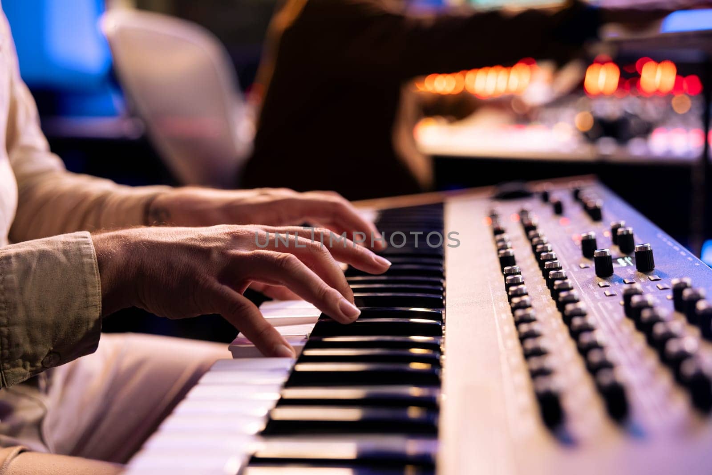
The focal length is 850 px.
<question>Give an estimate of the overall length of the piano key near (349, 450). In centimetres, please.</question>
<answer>around 8.5 centimeters</answer>
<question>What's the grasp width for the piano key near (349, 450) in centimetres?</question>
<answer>It measures about 1.3 centimeters.</answer>
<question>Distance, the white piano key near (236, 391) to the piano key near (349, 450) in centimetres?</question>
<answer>About 7.9 centimeters apart.</answer>
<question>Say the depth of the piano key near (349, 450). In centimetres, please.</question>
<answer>Depth: 40.3 centimeters.</answer>
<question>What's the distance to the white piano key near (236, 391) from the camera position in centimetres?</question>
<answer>Roughly 45.0 centimeters.</answer>
